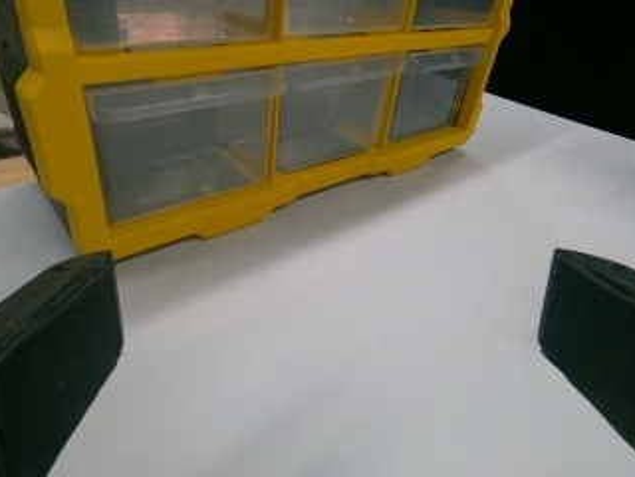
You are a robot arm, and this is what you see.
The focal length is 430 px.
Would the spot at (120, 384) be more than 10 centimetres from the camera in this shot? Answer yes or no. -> Yes
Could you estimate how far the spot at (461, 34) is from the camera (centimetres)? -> Approximately 37.4 centimetres
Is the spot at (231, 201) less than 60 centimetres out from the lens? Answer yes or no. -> Yes
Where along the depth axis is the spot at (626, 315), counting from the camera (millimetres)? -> Approximately 68 millimetres
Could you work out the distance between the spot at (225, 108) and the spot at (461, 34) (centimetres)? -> Approximately 23.3 centimetres
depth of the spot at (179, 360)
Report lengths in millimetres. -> Approximately 207 millimetres
